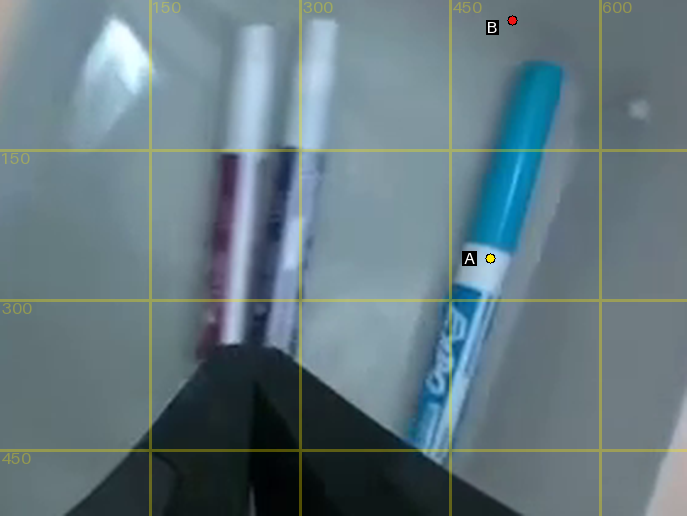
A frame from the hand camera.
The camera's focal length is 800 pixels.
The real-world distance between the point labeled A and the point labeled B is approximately 5.8 cm.
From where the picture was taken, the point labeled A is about 20.2 cm away.
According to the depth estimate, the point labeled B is 20.4 cm from the camera.
